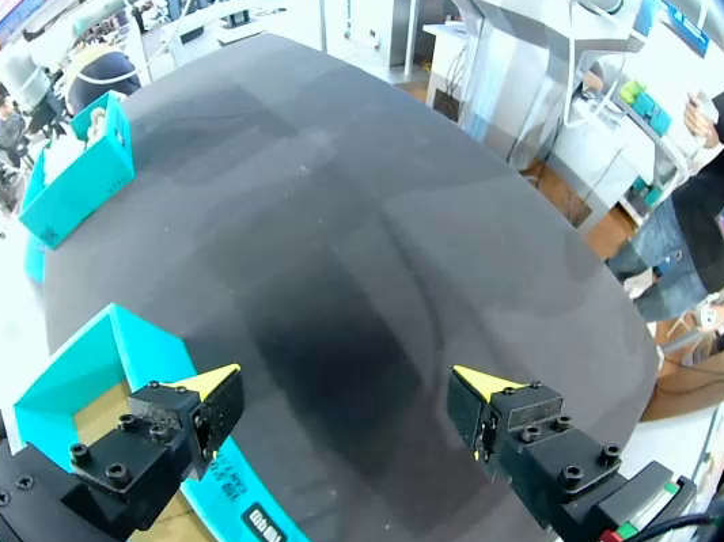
I want to know how far the point at column 520, row 269 is from the point at column 414, row 416. Answer in cm. Reply in plain English.
=> It comes to 26.4cm.
At what distance from the camera does the point at column 148, row 277 appear, in cm? Reply in plain English.
=> 36.5cm.
Find the depth of the point at column 431, row 241. Answer in cm. Reply in plain English.
=> About 40.9cm from the camera.
Camera-to-point at column 409, row 173 range, in cm? Reply in plain English.
=> Maybe 46.8cm.
Could you estimate how much farther the point at column 575, row 246 is from the camera than the point at column 414, row 416, in cm? Reply in plain English.
=> 11.3cm behind.
